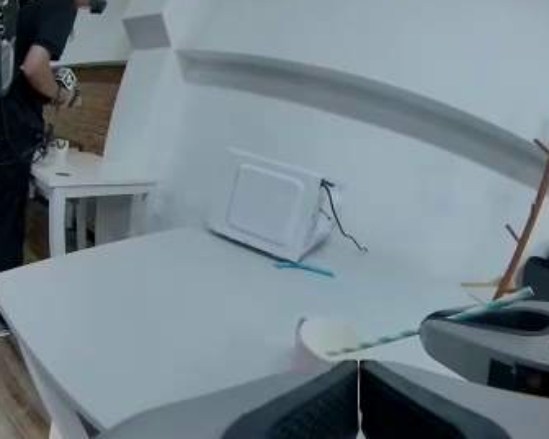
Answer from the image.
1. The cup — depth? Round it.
Estimated at 26 cm.
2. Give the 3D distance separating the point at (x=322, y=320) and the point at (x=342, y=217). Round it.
Somewhere around 92 cm.
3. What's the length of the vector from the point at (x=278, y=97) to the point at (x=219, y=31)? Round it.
Around 50 cm, point to point.
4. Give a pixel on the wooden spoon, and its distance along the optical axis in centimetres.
This photo doesn't show any wooden spoon.
